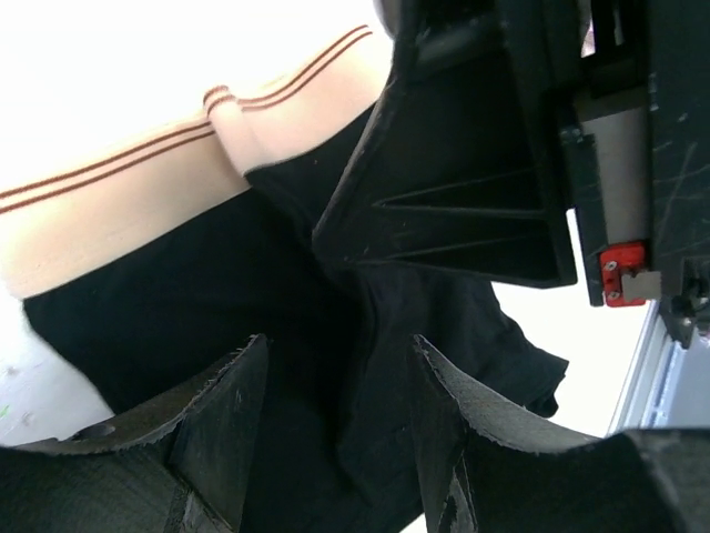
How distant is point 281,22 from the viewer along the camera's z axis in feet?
0.659

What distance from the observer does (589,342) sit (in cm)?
36.4

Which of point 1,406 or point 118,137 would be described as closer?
point 1,406

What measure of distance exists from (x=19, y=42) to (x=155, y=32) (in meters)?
0.045

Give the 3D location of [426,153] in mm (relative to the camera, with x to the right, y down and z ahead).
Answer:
(14, -25, 93)

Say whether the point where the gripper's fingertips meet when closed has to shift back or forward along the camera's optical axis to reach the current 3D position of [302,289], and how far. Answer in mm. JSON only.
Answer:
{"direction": "forward", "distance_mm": 43}

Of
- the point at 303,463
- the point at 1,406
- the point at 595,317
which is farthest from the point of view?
the point at 595,317

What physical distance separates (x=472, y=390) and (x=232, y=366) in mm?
59

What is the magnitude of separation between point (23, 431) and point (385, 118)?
145 millimetres

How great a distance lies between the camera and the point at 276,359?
0.182 meters

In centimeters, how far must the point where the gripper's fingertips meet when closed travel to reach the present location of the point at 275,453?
6.6

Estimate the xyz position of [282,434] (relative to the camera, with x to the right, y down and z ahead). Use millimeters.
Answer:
(-34, 69, 181)

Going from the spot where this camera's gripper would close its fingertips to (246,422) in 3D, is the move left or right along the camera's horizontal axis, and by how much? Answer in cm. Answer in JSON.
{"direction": "left", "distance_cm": 2.3}

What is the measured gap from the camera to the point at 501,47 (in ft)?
0.230

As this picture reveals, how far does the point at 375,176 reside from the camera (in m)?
0.104

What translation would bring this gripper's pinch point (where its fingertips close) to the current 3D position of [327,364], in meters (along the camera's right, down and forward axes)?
(-0.007, 0.018, 0.045)

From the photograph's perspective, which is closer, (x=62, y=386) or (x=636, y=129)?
(x=636, y=129)

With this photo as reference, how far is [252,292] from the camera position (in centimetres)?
18.0

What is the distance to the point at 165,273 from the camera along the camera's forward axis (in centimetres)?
16.1

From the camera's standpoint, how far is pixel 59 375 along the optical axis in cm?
14.1

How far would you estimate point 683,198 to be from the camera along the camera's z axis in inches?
2.70

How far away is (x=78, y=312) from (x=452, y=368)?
0.123 metres

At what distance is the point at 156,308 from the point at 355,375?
0.088m

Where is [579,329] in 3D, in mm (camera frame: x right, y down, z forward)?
(179, 49, 354)

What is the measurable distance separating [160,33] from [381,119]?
0.129m

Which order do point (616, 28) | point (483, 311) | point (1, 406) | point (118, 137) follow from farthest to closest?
1. point (483, 311)
2. point (118, 137)
3. point (1, 406)
4. point (616, 28)

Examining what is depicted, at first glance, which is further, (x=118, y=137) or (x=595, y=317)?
(x=595, y=317)
